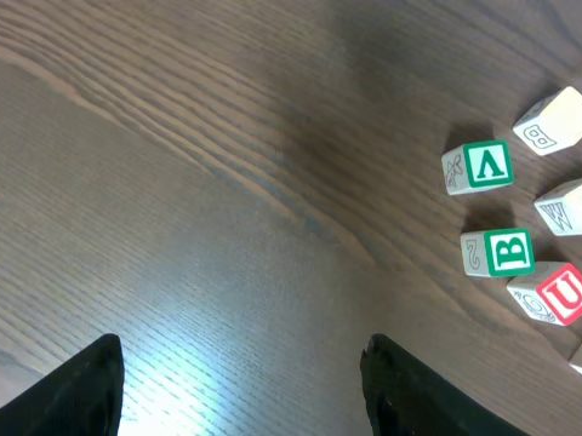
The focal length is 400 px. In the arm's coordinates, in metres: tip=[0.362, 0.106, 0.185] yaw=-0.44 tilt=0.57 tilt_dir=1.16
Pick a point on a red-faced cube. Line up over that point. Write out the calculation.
Red-faced cube: pixel (555, 296)
Spot straight below the gripper: (241, 296)
Error right in the image ≈ 0.202 m
Error up in the image ≈ 0.005 m
Image right, in the arm's axes = (cos(yaw), sin(yaw)) = (cos(-0.44), sin(-0.44)) = (0.905, -0.426)
Image up, in the arm's axes = (-sin(yaw), cos(yaw)) = (0.426, 0.905)
Move = error right × image right + error up × image up = 0.202 × (0.905, -0.426) + 0.005 × (0.426, 0.905) = (0.185, -0.082) m
Goal = tip + move = (0.362, 0.106) + (0.185, -0.082) = (0.547, 0.024) m
Distance to move = √(0.185² + (-0.082)²) = 0.202 m
Lined up before the move (within 0.02 m)? 0.202 ≥ 0.02, so no
